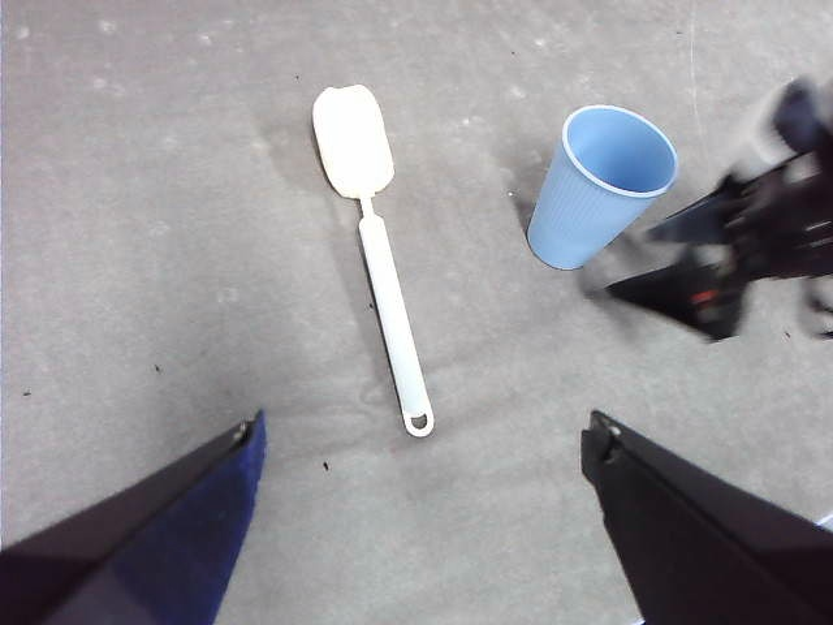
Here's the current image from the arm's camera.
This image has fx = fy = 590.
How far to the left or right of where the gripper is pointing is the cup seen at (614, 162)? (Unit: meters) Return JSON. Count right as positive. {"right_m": 0.137}
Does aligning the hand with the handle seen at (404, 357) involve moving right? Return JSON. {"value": false}
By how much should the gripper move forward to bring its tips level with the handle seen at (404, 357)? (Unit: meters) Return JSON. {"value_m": 0.248}
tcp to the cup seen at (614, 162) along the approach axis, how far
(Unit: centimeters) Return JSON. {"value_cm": 32.9}
